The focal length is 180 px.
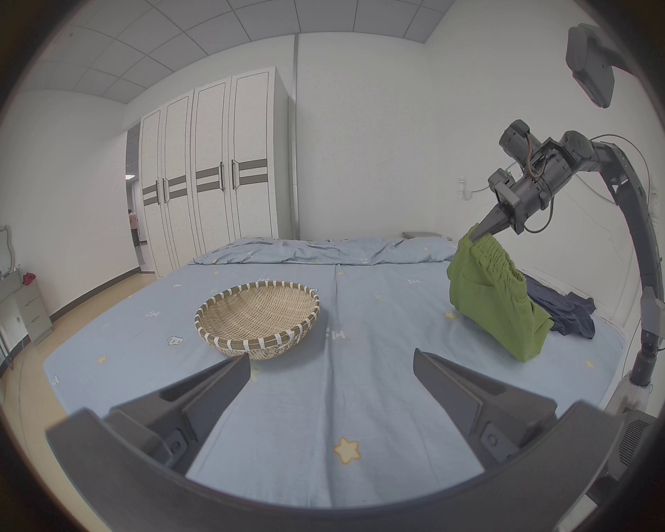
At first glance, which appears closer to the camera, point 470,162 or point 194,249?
point 470,162

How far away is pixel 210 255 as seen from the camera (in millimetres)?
1002

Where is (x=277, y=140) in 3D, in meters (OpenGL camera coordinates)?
(-0.448, 1.035, -1.265)

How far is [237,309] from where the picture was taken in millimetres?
456

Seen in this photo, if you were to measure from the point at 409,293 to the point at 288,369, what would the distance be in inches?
17.79

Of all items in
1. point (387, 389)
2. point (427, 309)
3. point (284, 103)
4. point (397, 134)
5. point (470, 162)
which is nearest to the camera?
point (387, 389)

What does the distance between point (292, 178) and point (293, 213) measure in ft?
1.179

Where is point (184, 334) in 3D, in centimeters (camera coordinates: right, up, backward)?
(-38.8, -17.9, -37.1)

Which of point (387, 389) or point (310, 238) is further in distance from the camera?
point (310, 238)

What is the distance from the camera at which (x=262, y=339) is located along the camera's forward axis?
10.48 inches

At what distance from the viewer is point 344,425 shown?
0.202m

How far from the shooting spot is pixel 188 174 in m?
1.211

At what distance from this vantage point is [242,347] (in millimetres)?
258

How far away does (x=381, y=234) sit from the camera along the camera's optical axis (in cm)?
189.8

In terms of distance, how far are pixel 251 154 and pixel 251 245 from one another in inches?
29.62

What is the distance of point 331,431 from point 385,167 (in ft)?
6.675

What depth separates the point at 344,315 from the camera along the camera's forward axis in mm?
472

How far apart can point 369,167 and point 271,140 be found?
100.6cm

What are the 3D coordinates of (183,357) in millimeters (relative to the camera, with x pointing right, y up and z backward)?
(-325, -200, -295)

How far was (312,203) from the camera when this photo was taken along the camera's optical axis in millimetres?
1823

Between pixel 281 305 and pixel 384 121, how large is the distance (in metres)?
2.042

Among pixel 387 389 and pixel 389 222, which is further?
pixel 389 222

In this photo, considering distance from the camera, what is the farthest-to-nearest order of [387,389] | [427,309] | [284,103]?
1. [284,103]
2. [427,309]
3. [387,389]
